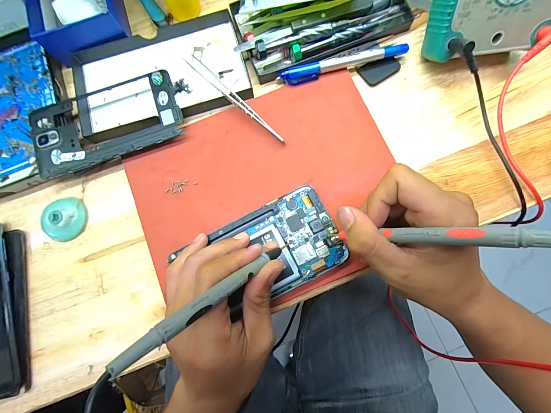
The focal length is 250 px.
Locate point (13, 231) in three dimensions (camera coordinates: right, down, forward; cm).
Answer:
(-26.5, 2.6, 25.4)

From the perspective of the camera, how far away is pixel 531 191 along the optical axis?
0.762 feet

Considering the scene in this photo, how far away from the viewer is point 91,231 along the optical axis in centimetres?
25.5

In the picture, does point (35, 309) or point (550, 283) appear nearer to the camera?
point (35, 309)

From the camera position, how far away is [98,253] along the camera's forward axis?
25.1 cm

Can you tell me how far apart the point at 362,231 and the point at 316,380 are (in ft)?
1.09

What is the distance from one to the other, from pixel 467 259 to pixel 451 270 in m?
0.01

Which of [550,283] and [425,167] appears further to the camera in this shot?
[550,283]

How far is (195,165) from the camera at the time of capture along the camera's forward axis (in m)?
0.25

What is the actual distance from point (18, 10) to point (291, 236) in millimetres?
359

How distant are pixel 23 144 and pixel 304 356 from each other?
18.21 inches

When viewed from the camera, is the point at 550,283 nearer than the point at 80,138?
No

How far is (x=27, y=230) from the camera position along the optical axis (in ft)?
0.83

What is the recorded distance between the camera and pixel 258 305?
176 mm

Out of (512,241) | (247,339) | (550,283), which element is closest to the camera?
(512,241)

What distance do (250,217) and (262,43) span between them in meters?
0.17

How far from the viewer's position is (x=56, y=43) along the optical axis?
257 millimetres

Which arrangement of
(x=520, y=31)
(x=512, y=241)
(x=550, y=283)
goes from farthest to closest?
(x=550, y=283), (x=520, y=31), (x=512, y=241)

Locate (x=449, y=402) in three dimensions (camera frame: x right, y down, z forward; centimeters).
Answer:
(47.5, 53.7, 68.8)

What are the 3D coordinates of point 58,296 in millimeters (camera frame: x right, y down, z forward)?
(-209, 86, 241)

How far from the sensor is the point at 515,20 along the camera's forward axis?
0.727 ft

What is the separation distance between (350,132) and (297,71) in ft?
0.26

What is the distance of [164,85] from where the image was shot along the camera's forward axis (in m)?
0.25
